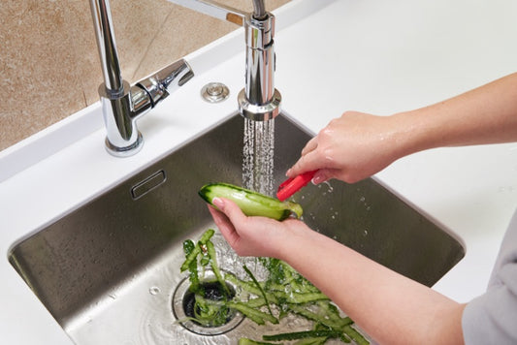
Input: how wide would u say the drain strainer is
A) 0.069 m B) 0.114 m
Output: B
Input: How long is the cucumber at column 251, row 202 at its longest point?
A) 0.286 m B) 0.144 m C) 0.203 m D) 0.402 m
Output: B
Input: I'm about to grab the cucumber at column 251, row 202. How wide is it?
A) 0.014 m B) 0.009 m C) 0.034 m D) 0.022 m
Output: C
Input: How far from the camera would you say the vegetable peeler is?
A) 1.116 m B) 2.433 m
Output: A
